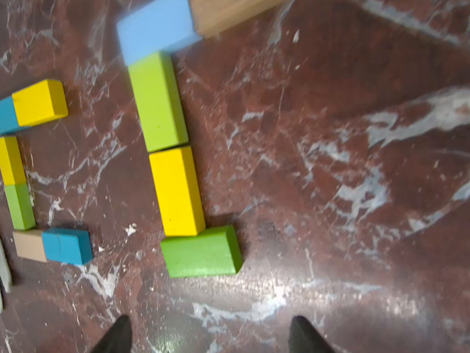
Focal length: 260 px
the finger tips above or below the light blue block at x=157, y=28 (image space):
below
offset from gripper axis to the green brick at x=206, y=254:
left by 4 millimetres, down by 44 millimetres
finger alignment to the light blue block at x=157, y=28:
left by 37 millimetres, up by 92 millimetres
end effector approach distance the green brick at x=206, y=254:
84 millimetres
